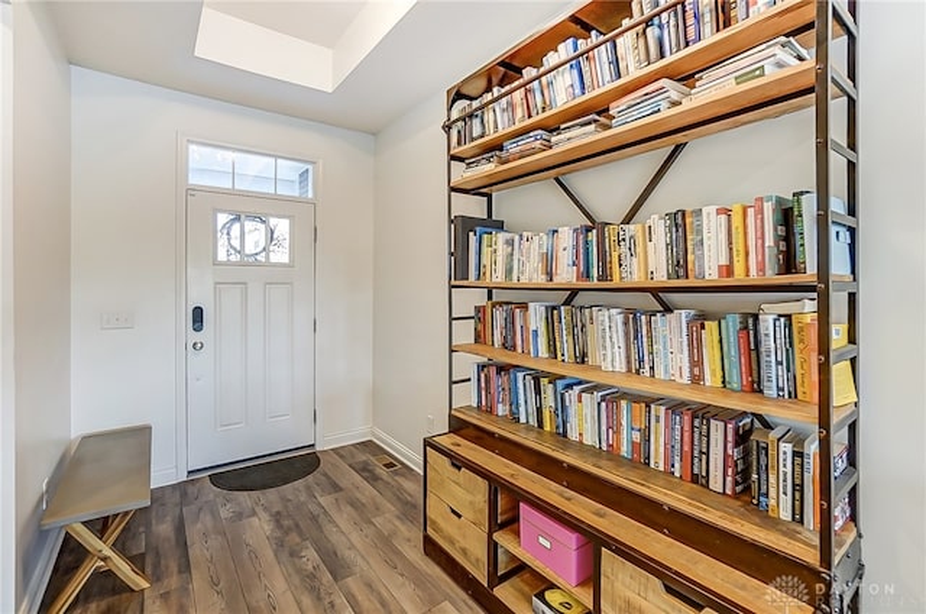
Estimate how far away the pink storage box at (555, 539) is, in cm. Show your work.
Edge pixels: (518, 517), (592, 571)
Actual size ≈ 31.6 cm
Apparent size = √((592 - 518)² + (571 - 517)²) = 92 px
Focal length ≈ 440 px
Distance = focal length × actual size / apparent size = 440 × 31.6 / 92 = 151.1 cm
